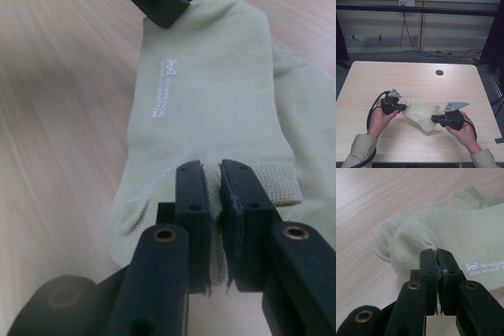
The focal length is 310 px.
1. Please report the distance between the lens and the held sock at pixel x=203, y=90. [centimetres] A rough figure will do. Number only.
17
2. Please report the distance between the lens and the surface at x=193, y=104. [centimetres] A rough figure will do. Number only.
16
3. Please report the distance between the lens and the surface at x=114, y=90. [centimetres] A rough figure will do. Number only.
25
4. Please report the distance between the lens and the surface at x=142, y=259. [centimetres] A rough figure will do. Number only.
6
5. Please report the distance between the lens and the surface at x=195, y=241. [centimetres] A rough figure will do. Number only.
8
6. Please report the distance between the lens and the surface at x=0, y=165. [centimetres] A rough figure will do. Number only.
22
7. Which is more close to camera, the surface at x=216, y=160 or the surface at x=153, y=244?
surface at x=153, y=244
8. Any idea how far the held sock at pixel x=203, y=90 is from the surface at x=153, y=244 in centimetres? A rough figure will do. Number only.
12
